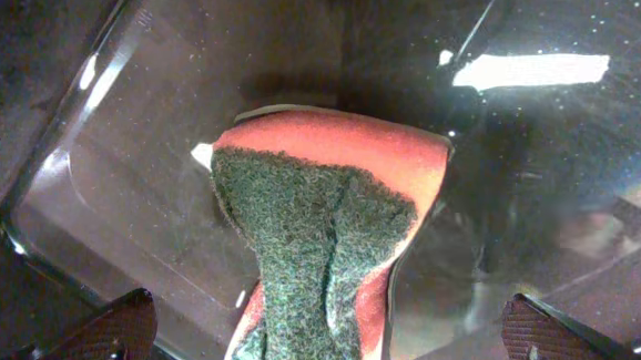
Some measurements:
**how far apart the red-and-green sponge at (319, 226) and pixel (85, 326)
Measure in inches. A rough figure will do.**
2 in

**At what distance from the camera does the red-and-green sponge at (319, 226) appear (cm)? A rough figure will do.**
8 cm

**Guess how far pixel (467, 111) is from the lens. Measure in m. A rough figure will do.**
0.09 m

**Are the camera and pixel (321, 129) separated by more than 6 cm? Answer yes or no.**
Yes

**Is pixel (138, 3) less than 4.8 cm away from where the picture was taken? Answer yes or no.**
No

